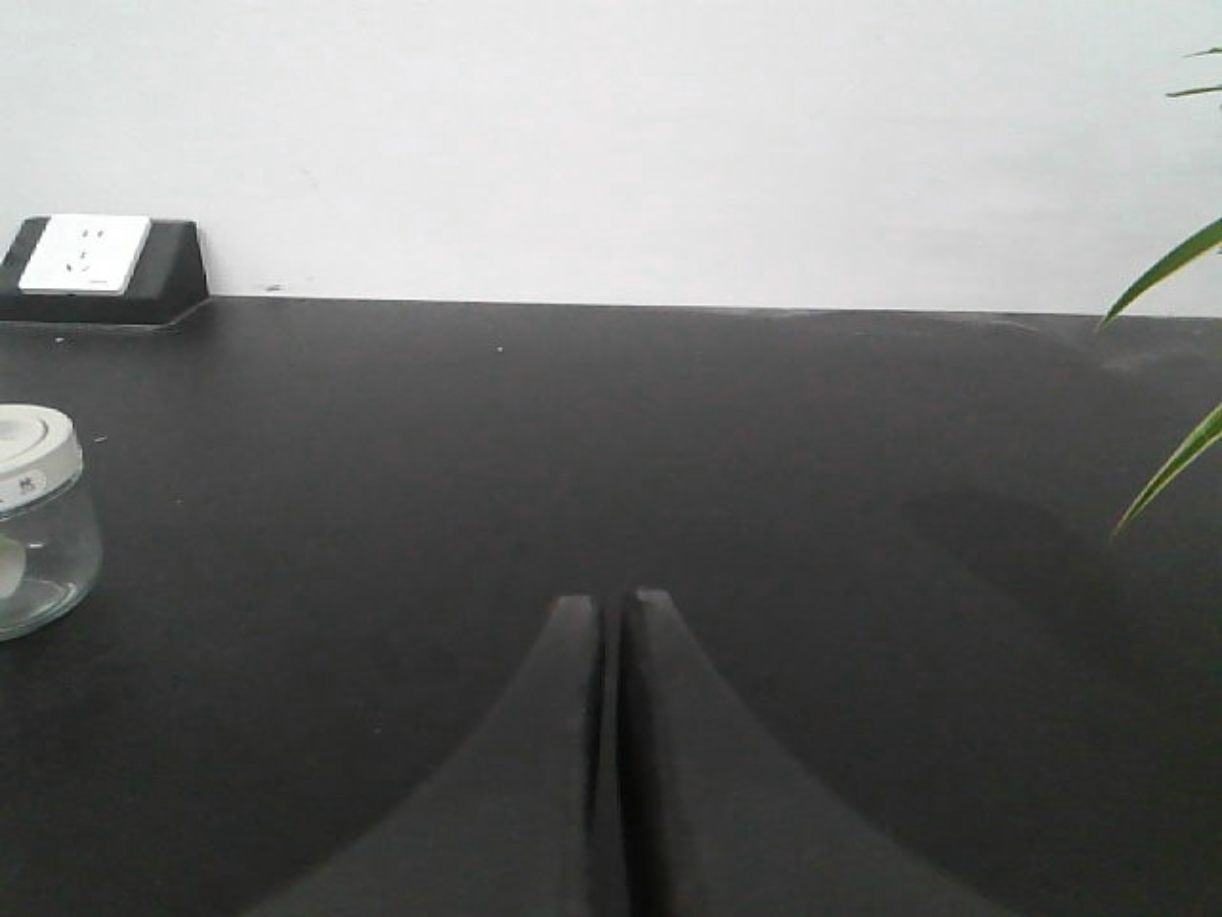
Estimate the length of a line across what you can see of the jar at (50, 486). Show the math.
Physical size ≈ 9.1 cm
Opposite edges: (50, 409), (50, 619)
Size in the image = 619 - 409 = 210 px
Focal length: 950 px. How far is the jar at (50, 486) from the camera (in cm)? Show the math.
Depth = focal length × physical size / size in the image = 950 × 9.1 / 210 = 41.2 cm
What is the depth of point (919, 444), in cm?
61.7
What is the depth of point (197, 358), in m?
0.73
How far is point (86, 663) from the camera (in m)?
0.40
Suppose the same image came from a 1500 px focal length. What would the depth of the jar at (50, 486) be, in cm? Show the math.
Depth = focal length × physical size / size in the image = 1500 × 9.1 / 210 = 65.0 cm
